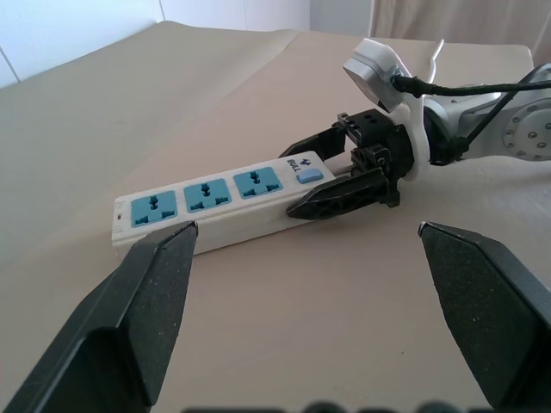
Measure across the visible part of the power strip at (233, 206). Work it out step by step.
True size: about 15.5 cm
Edges: (112, 236), (311, 188)
Size in pixels = sqrt((311 - 112)^2 + (236 - 188)^2) = 205 px
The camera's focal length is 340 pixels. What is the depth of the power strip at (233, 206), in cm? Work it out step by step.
Depth = focal length * true size / size in pixels = 340 * 15.5 / 205 = 25.7 cm
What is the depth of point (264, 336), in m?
0.223
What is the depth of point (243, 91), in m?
0.527
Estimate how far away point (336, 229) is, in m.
0.289
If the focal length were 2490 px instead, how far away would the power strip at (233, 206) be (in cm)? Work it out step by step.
Depth = focal length * true size / size in pixels = 2490 * 15.5 / 205 = 188.3 cm
